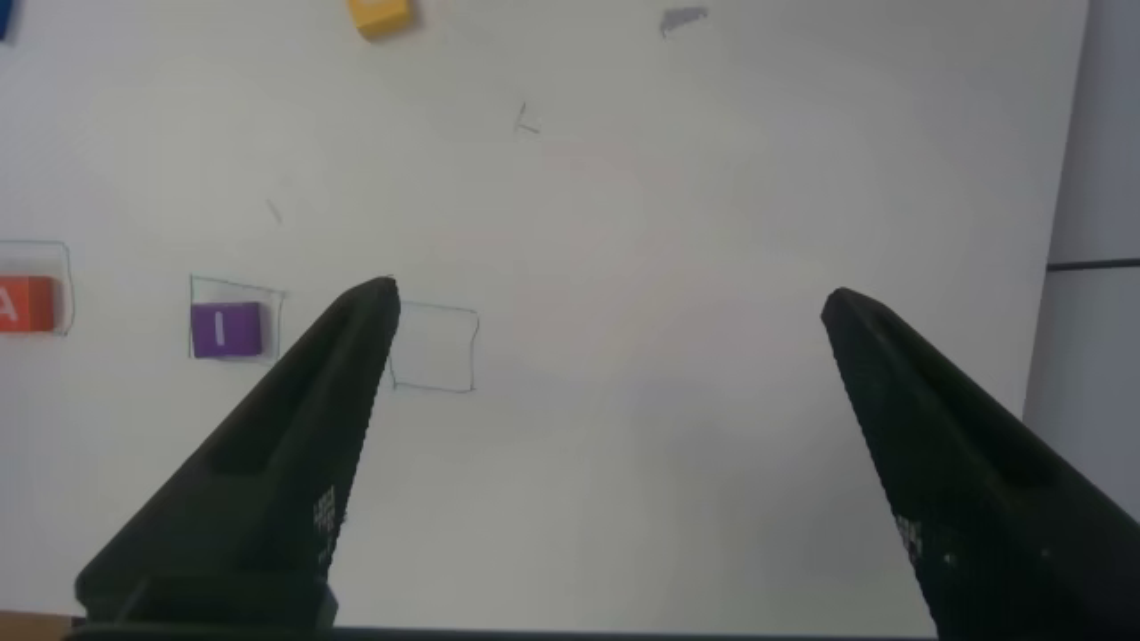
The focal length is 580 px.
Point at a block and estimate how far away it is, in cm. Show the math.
Pixel: (223, 321)
Endpoints: (191, 330), (260, 330)
Span in pixels = 260 - 191 = 69 px
Physical span ≈ 3.5 cm
Distance from the camera = focal length × physical span / span in pixels = 580 × 3.5 / 69 = 29.4 cm
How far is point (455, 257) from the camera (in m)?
0.328
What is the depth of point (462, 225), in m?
0.327
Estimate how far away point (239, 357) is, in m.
0.324
